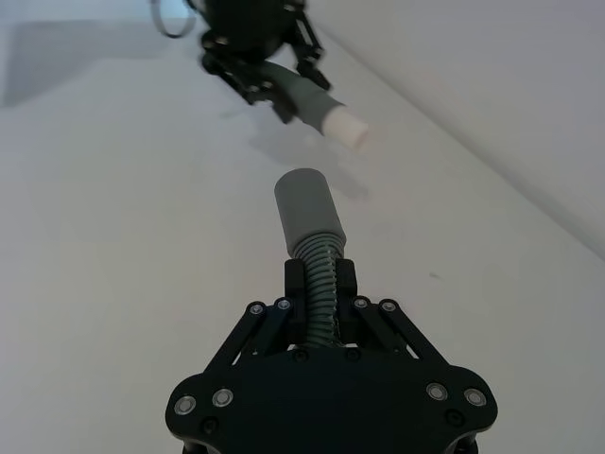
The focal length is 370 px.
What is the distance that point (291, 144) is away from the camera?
1.466 feet

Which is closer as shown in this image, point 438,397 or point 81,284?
point 438,397

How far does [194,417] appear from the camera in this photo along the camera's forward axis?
99 mm

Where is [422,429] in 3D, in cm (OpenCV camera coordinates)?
(3.0, 5.1, 9.3)

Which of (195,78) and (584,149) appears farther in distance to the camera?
(195,78)

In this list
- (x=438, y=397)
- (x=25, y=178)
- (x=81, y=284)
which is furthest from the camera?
(x=25, y=178)

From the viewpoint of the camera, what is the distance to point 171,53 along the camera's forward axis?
578 mm

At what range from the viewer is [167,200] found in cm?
35.2

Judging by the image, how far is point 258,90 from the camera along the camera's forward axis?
9.99 inches

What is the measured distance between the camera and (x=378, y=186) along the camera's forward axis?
409mm

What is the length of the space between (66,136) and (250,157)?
19.9 centimetres

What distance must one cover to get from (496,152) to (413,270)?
0.776 ft

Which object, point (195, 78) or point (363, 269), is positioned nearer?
point (363, 269)

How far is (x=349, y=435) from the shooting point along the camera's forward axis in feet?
0.302

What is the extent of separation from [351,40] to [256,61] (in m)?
0.498

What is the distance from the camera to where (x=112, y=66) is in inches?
20.61

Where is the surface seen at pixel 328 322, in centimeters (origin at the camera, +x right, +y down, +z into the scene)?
(1.0, 4.0, 15.6)

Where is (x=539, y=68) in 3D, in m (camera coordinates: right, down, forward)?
(0.245, -0.165, 0.383)

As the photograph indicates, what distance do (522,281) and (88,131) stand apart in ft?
1.544

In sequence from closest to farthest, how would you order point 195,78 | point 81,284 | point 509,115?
1. point 81,284
2. point 509,115
3. point 195,78

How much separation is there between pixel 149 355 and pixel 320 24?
0.744m

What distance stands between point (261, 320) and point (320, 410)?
0.057 m

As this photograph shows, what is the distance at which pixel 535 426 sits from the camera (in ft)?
0.761
